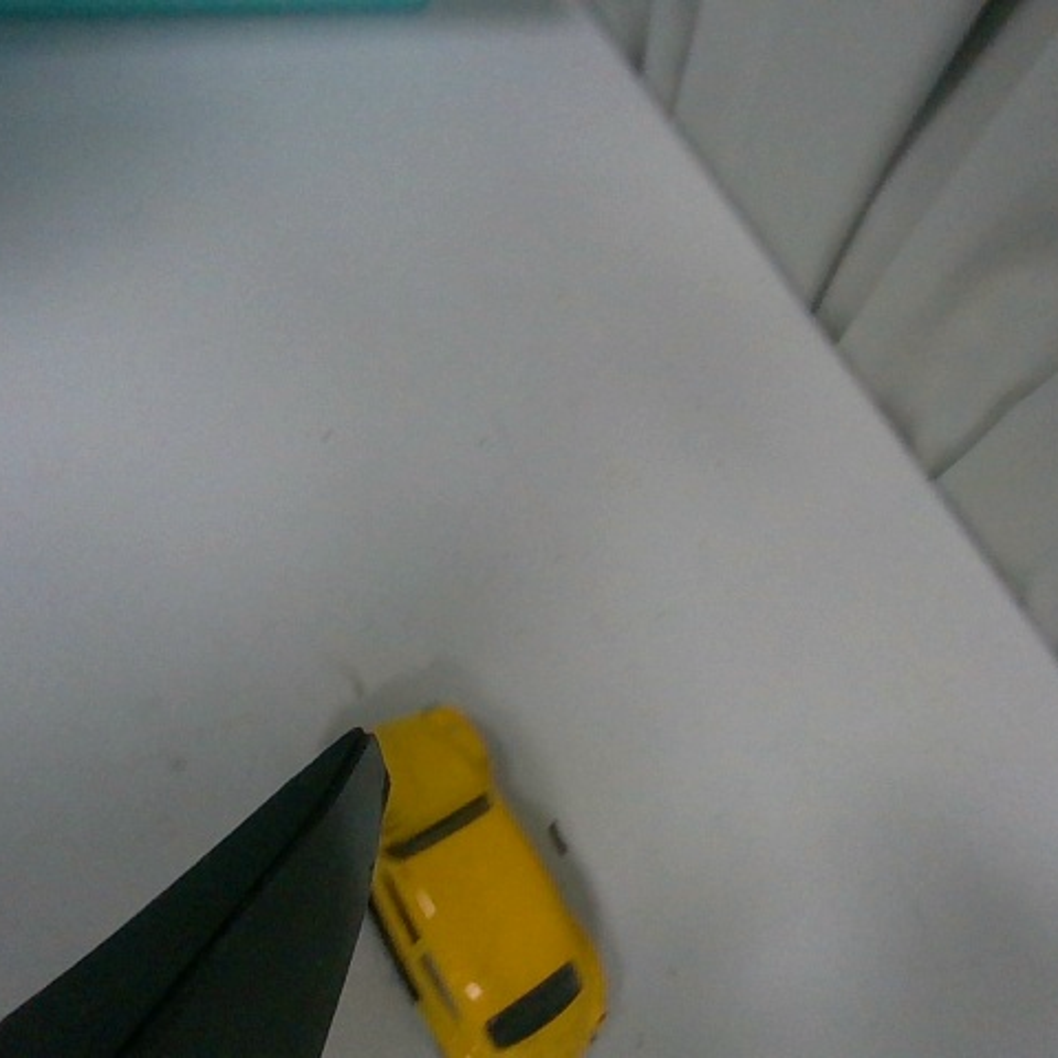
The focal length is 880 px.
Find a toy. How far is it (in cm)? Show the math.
Pixel: (474, 902)
Edge pixels: (388, 938), (542, 861)
Size in the image = √((542 - 388)² + (938 - 861)²) = 172 px
Physical size ≈ 4.4 cm
Depth = focal length × physical size / size in the image = 880 × 4.4 / 172 = 22.5 cm
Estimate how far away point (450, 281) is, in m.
0.383
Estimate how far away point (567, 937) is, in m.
0.219
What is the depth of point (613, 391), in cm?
37.8
